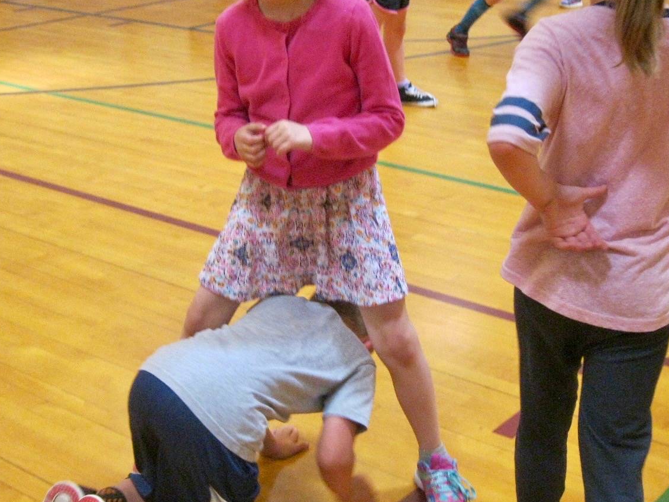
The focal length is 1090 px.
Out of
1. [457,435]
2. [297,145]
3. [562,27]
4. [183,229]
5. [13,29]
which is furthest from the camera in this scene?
[13,29]

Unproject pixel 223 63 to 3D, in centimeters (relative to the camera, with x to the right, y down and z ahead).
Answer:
(-19, -33, 189)

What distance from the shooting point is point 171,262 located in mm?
3075

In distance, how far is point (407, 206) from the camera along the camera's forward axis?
3.53 metres

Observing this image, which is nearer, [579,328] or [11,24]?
[579,328]

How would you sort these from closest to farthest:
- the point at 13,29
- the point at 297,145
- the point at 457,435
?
1. the point at 297,145
2. the point at 457,435
3. the point at 13,29

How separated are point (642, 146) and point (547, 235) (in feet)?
0.57

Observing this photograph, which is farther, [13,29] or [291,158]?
[13,29]

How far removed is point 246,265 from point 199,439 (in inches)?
14.1

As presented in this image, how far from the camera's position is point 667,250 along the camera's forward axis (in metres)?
1.46

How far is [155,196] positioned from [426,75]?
2.13 meters

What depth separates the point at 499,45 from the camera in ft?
20.2

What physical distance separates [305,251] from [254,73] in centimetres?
32

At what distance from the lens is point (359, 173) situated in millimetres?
1888

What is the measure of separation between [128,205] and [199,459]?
192cm

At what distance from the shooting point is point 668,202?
1469mm

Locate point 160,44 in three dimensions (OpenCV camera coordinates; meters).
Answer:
(-0.96, -1.14, 6.00)

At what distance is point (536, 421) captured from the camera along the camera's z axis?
165 cm

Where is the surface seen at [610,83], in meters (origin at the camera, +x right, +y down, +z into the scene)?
(0.35, -0.21, 1.37)

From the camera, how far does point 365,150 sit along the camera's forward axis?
1787 mm

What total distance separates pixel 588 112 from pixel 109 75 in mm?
4206

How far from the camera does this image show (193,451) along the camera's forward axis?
1.71 meters

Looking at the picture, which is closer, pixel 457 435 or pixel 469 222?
pixel 457 435
